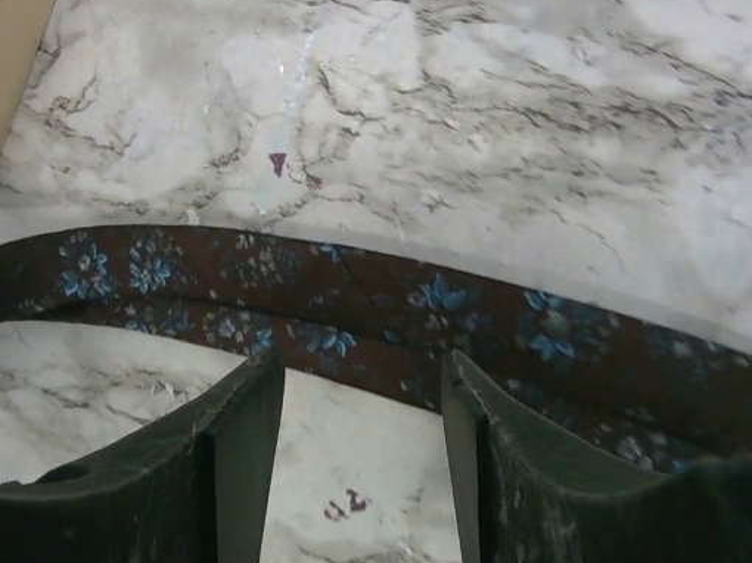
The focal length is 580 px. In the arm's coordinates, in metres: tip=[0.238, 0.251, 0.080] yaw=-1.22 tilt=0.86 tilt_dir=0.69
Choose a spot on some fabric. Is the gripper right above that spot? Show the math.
Fabric: pixel (356, 317)
Going straight down, the gripper lands at: (422, 333)
Error right in the image ≈ -0.026 m
Error up in the image ≈ 0.005 m
Image right, in the arm's axes = (cos(yaw), sin(yaw)) = (cos(-1.22), sin(-1.22)) = (0.344, -0.939)
Image up, in the arm's axes = (-sin(yaw), cos(yaw)) = (0.939, 0.344)
Move = error right · image right + error up · image up = -0.026 · (0.344, -0.939) + 0.005 · (0.939, 0.344) = (-0.004, 0.026) m
New position = tip + move = (0.238, 0.251) + (-0.004, 0.026) = (0.234, 0.277) m
Distance to move = √((-0.004)² + 0.026²) = 0.026 m
Lined up (within 0.02 m)? 0.026 ≥ 0.02, so no
